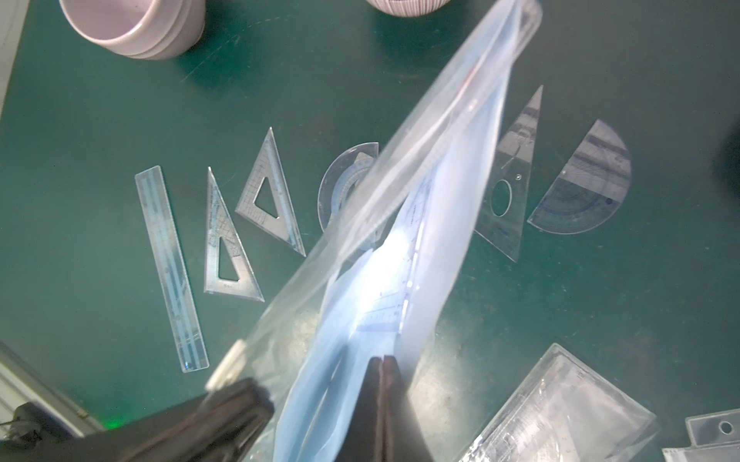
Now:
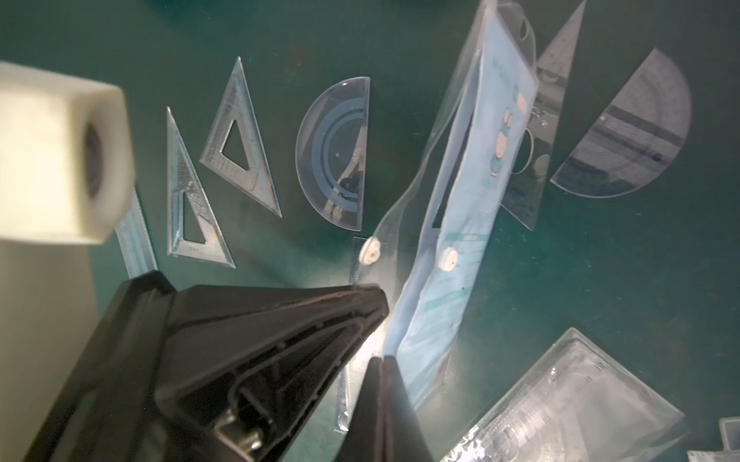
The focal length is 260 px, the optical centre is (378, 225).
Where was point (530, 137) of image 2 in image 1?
[508, 187]
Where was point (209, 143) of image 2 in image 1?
[243, 196]
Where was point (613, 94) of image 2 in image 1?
[570, 154]
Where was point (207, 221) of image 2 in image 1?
[240, 262]
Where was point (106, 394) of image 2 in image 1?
moved
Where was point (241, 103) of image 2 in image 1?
[272, 163]
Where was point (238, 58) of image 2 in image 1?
[270, 128]
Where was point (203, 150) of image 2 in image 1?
[238, 202]
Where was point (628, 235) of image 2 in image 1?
[593, 263]
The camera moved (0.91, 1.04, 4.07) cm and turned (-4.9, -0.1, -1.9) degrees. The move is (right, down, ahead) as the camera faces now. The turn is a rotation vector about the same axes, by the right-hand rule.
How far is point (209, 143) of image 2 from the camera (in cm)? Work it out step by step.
In image 1: (243, 196)
Lens distortion: small
Corrected for the turn = (243, 196) rotated by (4.9, 0.1, 1.9) degrees = (243, 169)
Shift in x = 243 - 209 = 34 px
Pixels from centre = 243 - 378 = -135 px
Depth = (focal length × move right - pixels from centre × move ahead) / shift = (260 × 0.91 - (-135) × 4.07) / 34 = (236.6 - (-549.45)) / 34 = 786.05 / 34 = 23.1 cm
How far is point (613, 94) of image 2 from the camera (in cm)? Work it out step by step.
In image 1: (570, 154)
Lens distortion: small, but non-square pixels can throw off triangulation
Estimated depth ≈ 16.1 cm
